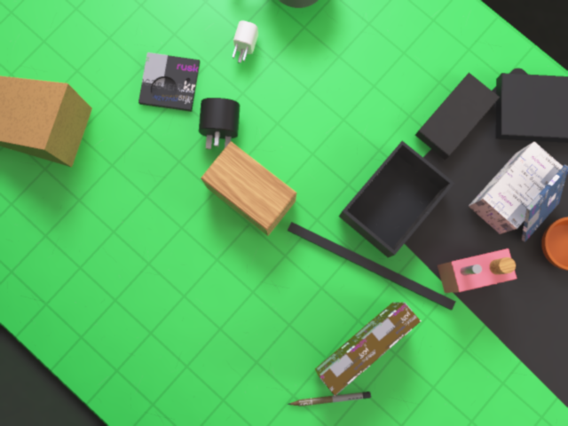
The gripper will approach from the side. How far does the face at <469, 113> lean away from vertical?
roughly 90 deg
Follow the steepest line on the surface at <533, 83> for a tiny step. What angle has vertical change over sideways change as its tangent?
roughly 0 deg
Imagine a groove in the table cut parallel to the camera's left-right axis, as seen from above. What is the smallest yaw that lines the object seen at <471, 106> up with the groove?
roughly 49 deg
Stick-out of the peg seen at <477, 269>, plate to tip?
roughly 0.045 m
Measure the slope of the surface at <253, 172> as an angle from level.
roughly 0 deg
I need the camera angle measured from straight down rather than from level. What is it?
roughly 8 deg
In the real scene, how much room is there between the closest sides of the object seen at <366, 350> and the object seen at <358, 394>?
roughly 0.010 m
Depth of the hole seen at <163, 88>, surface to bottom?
roughly 0.006 m
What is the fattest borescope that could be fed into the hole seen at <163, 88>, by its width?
roughly 0.031 m
